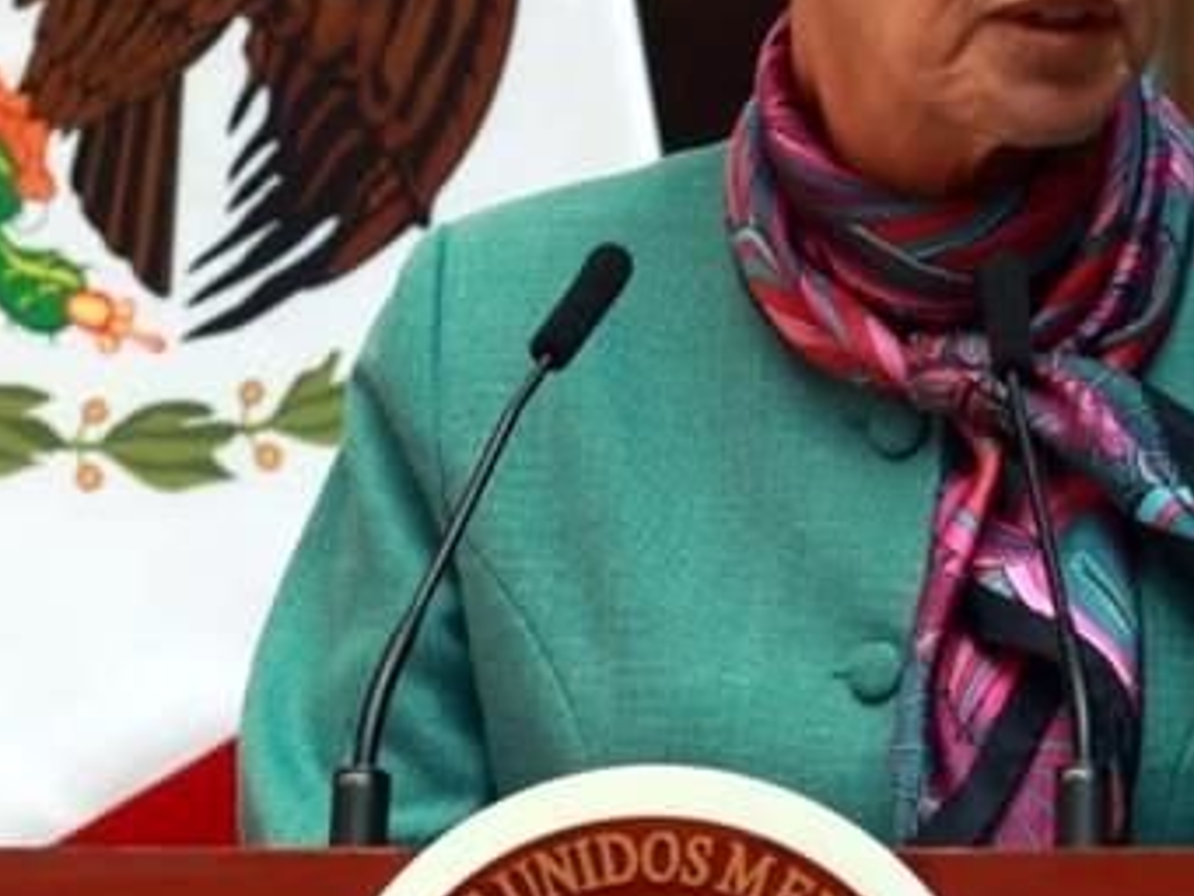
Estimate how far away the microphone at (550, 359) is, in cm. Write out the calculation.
Edges: (600, 244), (337, 849)
Physical span across the view ≈ 27.2 cm
Span in pixels = sqrt((600 - 337)^2 + (849 - 244)^2) = 660 px
Focal length ≈ 16620 px
Distance from the camera = focal length * physical span / span in pixels = 16620 * 27.2 / 660 = 684.9 cm
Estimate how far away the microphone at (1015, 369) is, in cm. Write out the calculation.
Edges: (1011, 258), (1090, 850)
Physical span across the view ≈ 25.3 cm
Span in pixels = sqrt((1090 - 1011)^2 + (850 - 258)^2) = 597 px
Distance from the camera = focal length * physical span / span in pixels = 16620 * 25.3 / 597 = 704.3 cm
